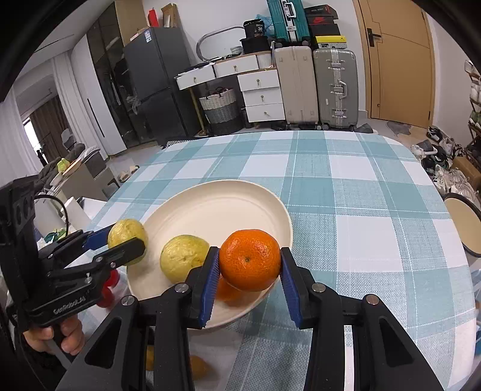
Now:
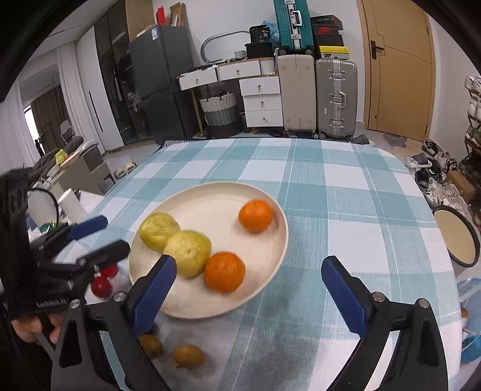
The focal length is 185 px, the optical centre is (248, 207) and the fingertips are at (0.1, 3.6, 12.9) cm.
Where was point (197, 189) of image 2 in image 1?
[195, 190]
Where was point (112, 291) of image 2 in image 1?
[114, 300]
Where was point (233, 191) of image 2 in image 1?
[233, 189]
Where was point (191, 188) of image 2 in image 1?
[190, 188]
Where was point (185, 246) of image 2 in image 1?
[180, 253]
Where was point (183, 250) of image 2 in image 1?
[179, 258]
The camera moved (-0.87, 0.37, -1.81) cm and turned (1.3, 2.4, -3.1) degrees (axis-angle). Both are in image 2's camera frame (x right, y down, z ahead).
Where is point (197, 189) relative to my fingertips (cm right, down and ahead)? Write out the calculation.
Match in image 1: (195, 190)
Lens distortion: small
Corrected for the turn = (195, 190) rotated by (-1.3, -2.4, 3.1) degrees = (188, 191)
Shift in x = 188 - 197 = -9 px, too small to triangulate
Estimated depth ≈ 30.2 cm
Right of the camera ≈ -8.8 cm
Down from the camera ≈ -3.0 cm
From the fingertips = (right, down, depth) - fingertips = (-8.8, -3.0, 30.2) - (0.1, 3.6, 12.9) = (-8.9, -6.6, 17.3) cm
Would the fingertips close on that exact spot? no
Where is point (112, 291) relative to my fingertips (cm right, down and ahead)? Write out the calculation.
Match in image 1: (114, 300)
Lens distortion: too large to triangulate
Estimated depth ≈ 19.1 cm
Right of the camera ≈ -19.7 cm
Down from the camera ≈ 12.1 cm
From the fingertips = (right, down, depth) - fingertips = (-19.7, 12.1, 19.1) - (0.1, 3.6, 12.9) = (-19.8, 8.5, 6.2) cm
Would the fingertips close on that exact spot? no
